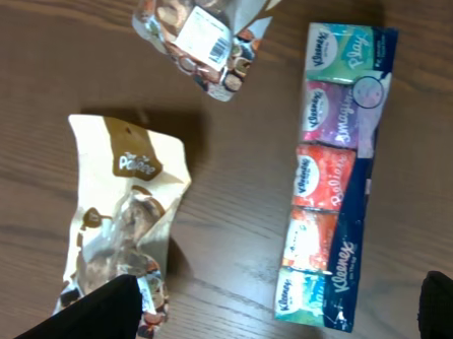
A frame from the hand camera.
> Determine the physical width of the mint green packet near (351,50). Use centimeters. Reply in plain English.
The width across the mint green packet near (351,50) works out to 5.0 centimetres.
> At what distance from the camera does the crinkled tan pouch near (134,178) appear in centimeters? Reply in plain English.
Looking through the camera, the crinkled tan pouch near (134,178) is about 33.9 centimetres away.
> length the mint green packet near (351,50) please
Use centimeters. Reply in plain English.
The overall length of the mint green packet near (351,50) works out to 7.2 centimetres.
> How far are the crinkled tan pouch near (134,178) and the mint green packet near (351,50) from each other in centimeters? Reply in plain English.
The distance of the crinkled tan pouch near (134,178) from the mint green packet near (351,50) is about 24.1 centimetres.
